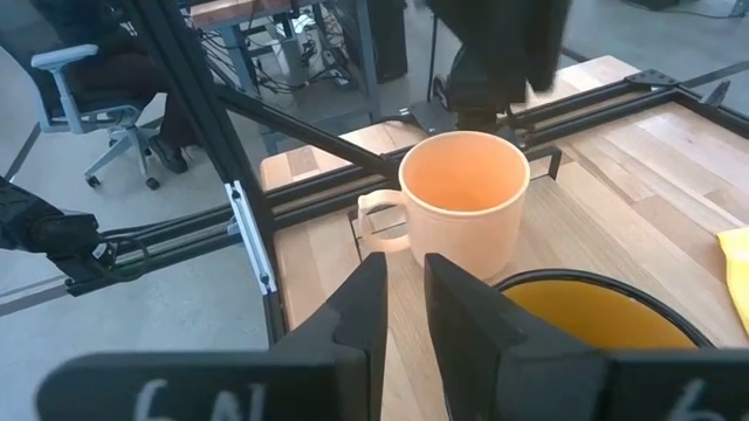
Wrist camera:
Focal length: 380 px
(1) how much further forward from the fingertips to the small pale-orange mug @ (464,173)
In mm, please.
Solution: 196
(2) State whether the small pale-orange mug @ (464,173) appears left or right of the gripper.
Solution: right
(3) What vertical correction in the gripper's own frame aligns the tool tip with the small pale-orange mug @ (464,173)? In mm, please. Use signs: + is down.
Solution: 23
